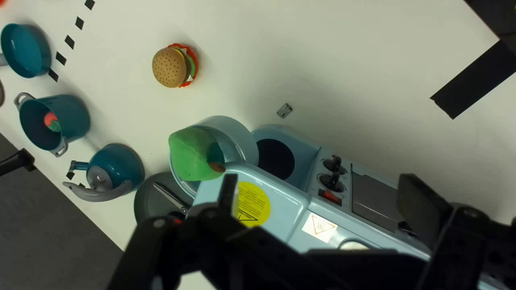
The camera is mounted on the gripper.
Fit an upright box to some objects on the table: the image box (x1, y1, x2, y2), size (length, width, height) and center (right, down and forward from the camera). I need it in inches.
toy hamburger: [152, 43, 198, 88], [2.7, 2.5, 2.4], [-5.5, -5.6, 21.1] in

